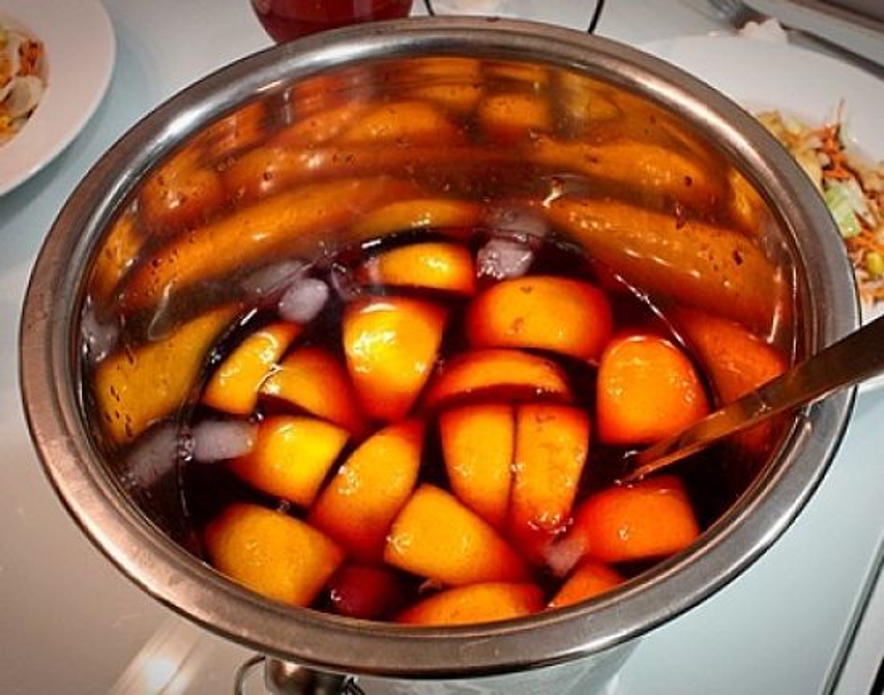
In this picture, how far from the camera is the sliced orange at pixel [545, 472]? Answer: 55.6 cm.
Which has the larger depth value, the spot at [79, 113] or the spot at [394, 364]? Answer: The spot at [79, 113].
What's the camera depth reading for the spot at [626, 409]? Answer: 57.7 cm.
